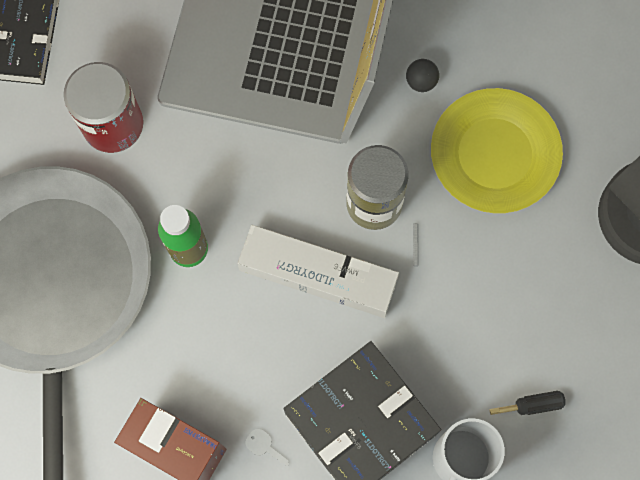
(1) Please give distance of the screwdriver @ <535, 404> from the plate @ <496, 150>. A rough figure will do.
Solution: Roughly 0.3 m
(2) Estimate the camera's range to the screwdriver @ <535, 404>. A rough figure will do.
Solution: Roughly 1.4 m
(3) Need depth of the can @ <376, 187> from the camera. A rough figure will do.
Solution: Roughly 1.3 m
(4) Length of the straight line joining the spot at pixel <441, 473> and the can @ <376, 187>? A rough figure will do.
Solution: Roughly 0.3 m
